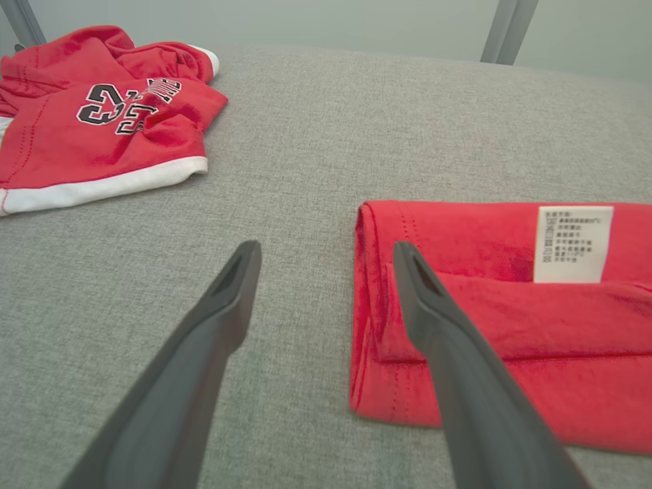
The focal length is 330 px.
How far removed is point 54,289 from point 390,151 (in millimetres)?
202

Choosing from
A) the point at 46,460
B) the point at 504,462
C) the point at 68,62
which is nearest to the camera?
the point at 504,462

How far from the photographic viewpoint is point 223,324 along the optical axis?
76 mm

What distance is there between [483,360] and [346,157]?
16.7cm

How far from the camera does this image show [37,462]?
0.114 metres

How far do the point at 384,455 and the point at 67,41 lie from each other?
359mm

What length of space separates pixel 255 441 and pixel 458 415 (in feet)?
0.282

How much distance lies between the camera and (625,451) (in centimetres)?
11.8

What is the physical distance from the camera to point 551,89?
0.984 feet

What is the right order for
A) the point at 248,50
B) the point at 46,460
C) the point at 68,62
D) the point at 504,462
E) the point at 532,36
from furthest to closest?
the point at 532,36
the point at 248,50
the point at 68,62
the point at 46,460
the point at 504,462

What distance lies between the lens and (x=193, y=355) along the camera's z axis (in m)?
0.068

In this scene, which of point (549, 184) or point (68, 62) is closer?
point (549, 184)

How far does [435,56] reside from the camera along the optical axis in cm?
63.0

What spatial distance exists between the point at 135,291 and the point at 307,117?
0.547 ft

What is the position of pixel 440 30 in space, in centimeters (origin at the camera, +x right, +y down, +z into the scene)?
(21.2, -39.8, 59.9)

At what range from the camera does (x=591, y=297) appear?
0.130 metres

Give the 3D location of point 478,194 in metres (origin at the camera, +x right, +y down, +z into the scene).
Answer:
(0.088, -0.029, 0.193)

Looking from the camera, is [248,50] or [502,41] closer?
[248,50]

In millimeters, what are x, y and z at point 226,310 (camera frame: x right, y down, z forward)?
(-24, 16, 78)

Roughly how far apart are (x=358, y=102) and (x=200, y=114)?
4.78 inches

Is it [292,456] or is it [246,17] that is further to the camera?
[246,17]

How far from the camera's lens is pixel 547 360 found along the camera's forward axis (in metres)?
0.128

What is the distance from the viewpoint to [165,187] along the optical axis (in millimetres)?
191
